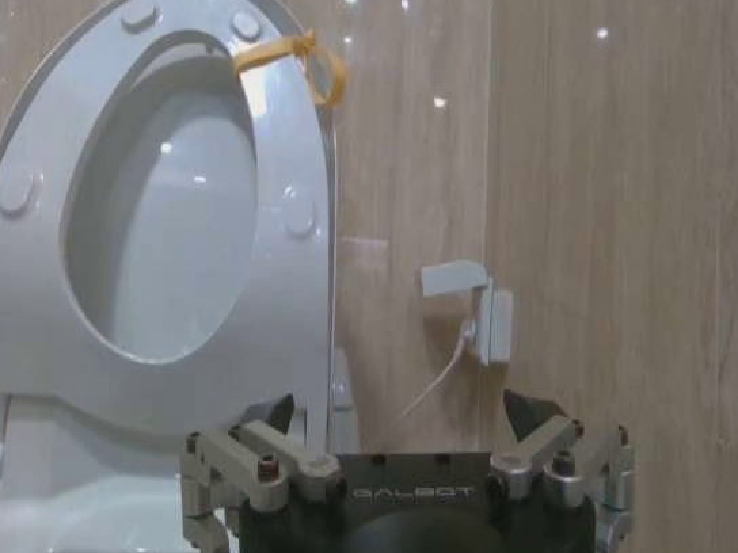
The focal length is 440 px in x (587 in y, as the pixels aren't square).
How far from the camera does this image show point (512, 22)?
690mm

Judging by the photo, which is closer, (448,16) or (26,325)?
(26,325)

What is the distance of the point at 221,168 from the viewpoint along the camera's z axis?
22.42 inches

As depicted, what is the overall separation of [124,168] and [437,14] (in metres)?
0.555

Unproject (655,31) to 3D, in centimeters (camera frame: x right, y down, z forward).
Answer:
(23.4, -15.0, 34.4)

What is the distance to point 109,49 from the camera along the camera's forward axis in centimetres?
52.9

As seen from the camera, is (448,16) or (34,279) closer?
(34,279)

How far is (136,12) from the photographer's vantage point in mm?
539

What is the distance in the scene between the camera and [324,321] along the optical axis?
1.514 feet

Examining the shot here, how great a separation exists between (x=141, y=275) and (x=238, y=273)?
0.117 metres

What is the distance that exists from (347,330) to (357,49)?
0.372m

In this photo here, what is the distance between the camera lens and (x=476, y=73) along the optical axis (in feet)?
2.553

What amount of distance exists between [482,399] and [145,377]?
513 millimetres

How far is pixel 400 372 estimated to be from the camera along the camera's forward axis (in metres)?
0.710

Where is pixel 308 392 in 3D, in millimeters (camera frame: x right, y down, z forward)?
(-64, 93, 473)

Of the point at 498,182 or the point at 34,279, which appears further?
the point at 498,182

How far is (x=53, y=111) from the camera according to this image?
504mm

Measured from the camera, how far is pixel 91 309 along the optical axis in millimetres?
496

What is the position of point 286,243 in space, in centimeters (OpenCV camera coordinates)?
(-8.6, -2.7, 46.5)

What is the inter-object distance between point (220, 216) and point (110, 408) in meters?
0.204

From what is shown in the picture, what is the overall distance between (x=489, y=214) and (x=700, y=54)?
44.8cm
